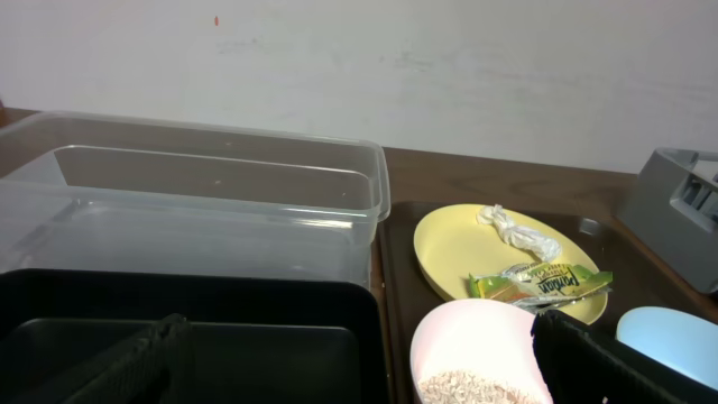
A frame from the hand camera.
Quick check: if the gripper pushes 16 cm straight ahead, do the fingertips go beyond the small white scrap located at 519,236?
No.
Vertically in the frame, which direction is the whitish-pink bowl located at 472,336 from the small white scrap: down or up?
Down.
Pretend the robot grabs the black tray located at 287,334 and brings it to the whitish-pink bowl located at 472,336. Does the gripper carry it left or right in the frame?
Right.
